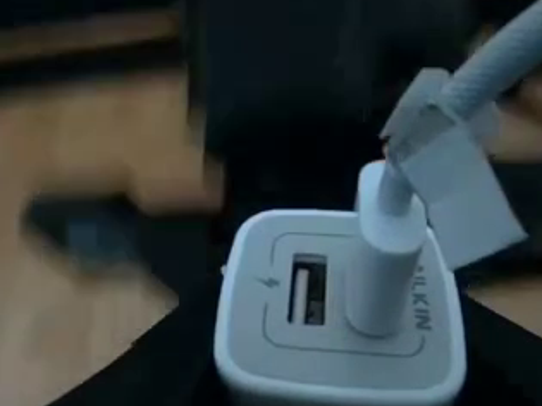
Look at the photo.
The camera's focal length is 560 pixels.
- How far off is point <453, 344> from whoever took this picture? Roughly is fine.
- It's about 73 mm away.
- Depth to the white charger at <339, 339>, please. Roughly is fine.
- 73 mm.
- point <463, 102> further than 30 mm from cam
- yes
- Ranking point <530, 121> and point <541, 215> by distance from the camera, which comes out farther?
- point <530, 121>
